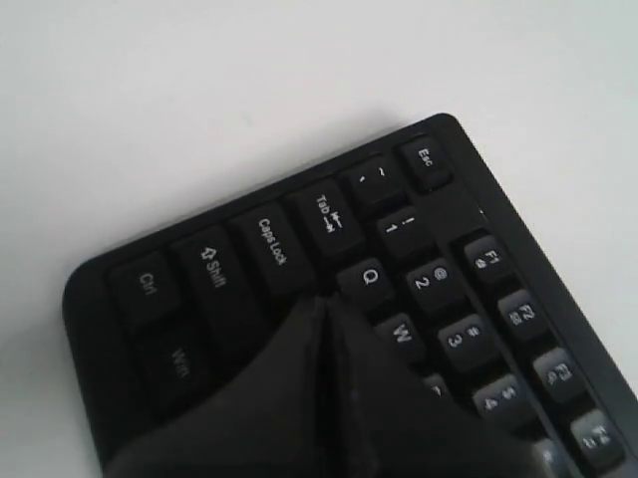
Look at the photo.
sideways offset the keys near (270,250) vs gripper left 1.5 cm
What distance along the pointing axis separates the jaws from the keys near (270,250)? about 3.4 cm
